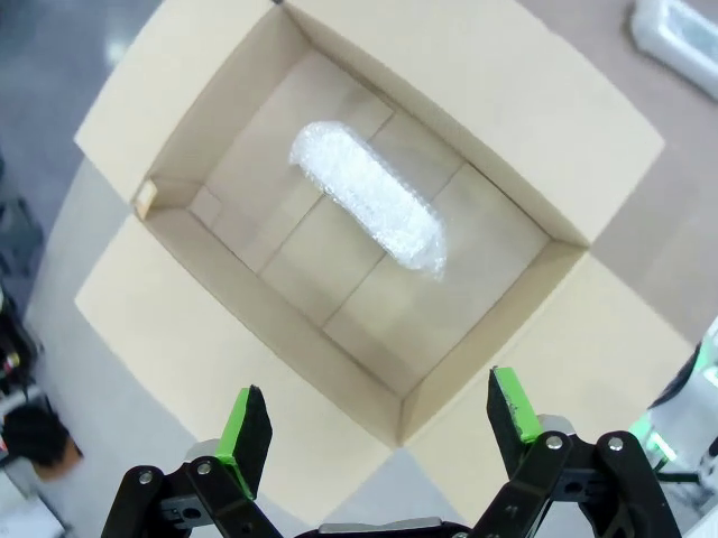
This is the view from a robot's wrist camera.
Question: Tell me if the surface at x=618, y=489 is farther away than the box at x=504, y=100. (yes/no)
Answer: no

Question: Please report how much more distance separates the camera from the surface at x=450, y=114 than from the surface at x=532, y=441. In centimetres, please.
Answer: 19.9 centimetres

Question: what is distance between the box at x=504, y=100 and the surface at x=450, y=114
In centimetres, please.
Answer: 4.6 centimetres

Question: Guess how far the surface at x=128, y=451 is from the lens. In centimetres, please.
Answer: 174.1 centimetres

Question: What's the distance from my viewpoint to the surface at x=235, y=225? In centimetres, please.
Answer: 45.4 centimetres

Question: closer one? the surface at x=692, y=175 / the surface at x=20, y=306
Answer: the surface at x=692, y=175

